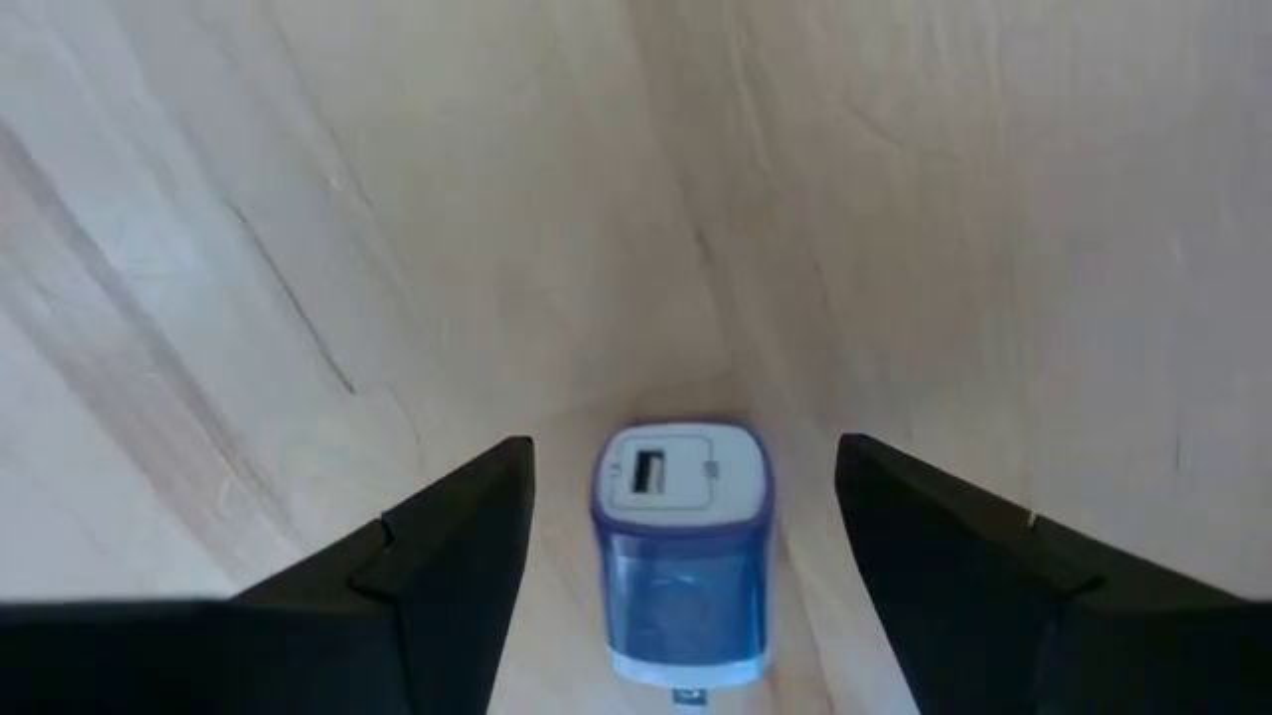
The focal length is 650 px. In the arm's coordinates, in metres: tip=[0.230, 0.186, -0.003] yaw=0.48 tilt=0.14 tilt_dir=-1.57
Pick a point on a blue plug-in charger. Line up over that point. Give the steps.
Blue plug-in charger: at (682, 485)
Going straight down, the gripper lands at: (695, 462)
Offset right in the picture ≈ -0.003 m
Offset up in the picture ≈ 0.001 m
Picture right, in the arm's axes = (cos(yaw), sin(yaw)) = (cos(0.48), sin(0.48)) = (0.887, 0.462)
Picture up, in the arm's axes = (-sin(yaw), cos(yaw)) = (-0.462, 0.887)
Move = offset right × picture right + offset up × picture up = -0.003 × (0.887, 0.462) + 0.001 × (-0.462, 0.887) = (-0.003, 0.000) m
Goal = tip + move = (0.230, 0.186) + (-0.003, 0.000) = (0.227, 0.186) m
Length of the move = √((-0.003)² + 0.000²) = 0.003 m
Lined up before moving (within 0.02 m)? 0.003 < 0.02, so yes
